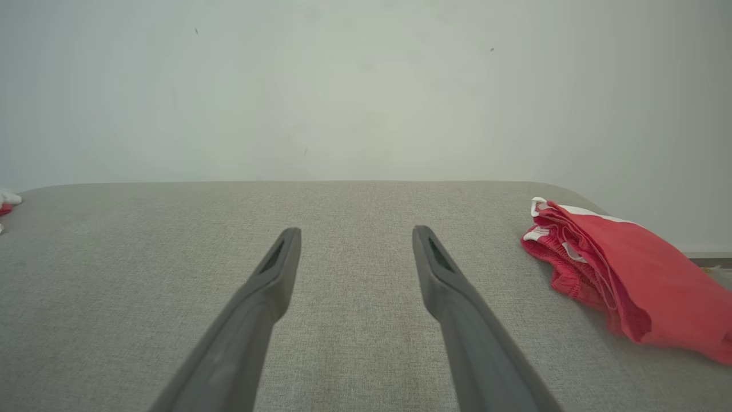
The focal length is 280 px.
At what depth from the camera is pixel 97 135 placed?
2.071 ft

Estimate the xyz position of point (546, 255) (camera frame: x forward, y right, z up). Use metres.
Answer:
(0.262, 0.173, -0.027)

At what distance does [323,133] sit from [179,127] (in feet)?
1.076

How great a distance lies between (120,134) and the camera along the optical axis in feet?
2.063

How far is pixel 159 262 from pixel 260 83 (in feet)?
1.458

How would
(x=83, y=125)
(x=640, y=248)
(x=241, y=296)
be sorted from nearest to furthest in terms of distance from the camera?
(x=241, y=296) → (x=640, y=248) → (x=83, y=125)

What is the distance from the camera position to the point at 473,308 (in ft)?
0.240

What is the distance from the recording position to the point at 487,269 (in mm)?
267

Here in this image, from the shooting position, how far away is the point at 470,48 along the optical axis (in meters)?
0.528

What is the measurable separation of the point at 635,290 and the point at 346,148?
0.549 m

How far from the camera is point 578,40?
0.513 meters

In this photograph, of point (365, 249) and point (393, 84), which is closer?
point (365, 249)

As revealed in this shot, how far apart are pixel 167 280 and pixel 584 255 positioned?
364 mm

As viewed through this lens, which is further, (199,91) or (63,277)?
(199,91)

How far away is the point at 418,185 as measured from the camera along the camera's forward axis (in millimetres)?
449

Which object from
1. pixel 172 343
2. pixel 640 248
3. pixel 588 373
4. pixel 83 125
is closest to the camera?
pixel 588 373

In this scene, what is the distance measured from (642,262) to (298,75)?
603 mm

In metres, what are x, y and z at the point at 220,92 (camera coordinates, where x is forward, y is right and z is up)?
(0.580, -0.307, 0.284)

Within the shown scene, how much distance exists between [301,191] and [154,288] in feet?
0.758

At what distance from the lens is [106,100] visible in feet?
1.941

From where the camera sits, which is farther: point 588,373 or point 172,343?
point 172,343

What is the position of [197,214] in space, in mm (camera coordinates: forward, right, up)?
(357, -218, 16)

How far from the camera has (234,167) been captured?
660 mm
